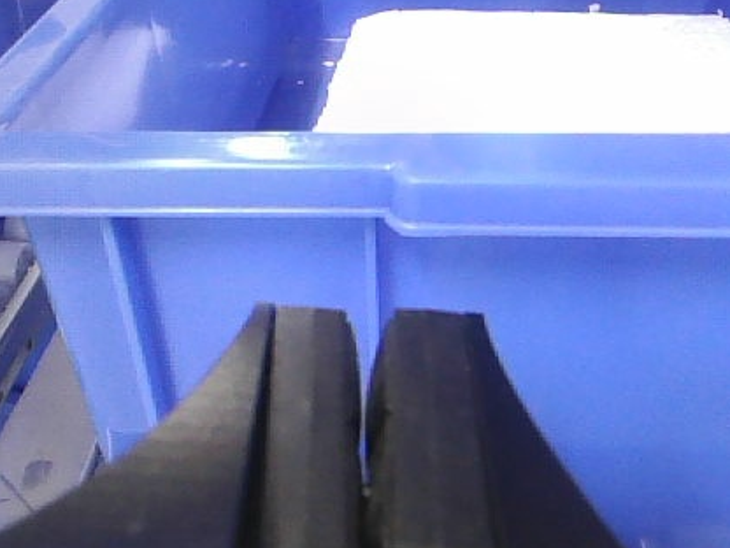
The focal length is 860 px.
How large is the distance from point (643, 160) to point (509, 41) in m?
0.296

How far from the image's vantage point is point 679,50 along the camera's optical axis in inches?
17.69

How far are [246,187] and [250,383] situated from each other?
11.0cm

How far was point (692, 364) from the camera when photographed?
24.9cm

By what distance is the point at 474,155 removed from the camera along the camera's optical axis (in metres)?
0.196

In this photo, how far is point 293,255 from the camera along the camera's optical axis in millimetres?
227

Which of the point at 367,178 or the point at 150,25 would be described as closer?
the point at 367,178

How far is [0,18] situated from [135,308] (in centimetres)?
34.6

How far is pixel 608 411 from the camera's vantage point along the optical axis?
0.864 feet

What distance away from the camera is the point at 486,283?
0.755ft

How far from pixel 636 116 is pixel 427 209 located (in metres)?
0.238

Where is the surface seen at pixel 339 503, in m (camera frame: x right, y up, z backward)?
(-0.002, -0.021, -0.082)

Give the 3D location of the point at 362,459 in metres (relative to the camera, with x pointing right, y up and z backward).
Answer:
(0.000, -0.019, -0.091)

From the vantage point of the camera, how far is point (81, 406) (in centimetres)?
34.1

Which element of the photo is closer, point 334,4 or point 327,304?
point 327,304

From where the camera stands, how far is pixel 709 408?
26.0 centimetres

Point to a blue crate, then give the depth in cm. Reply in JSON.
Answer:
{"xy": [500, 199], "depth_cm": 19.0}

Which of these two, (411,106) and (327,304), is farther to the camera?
(411,106)
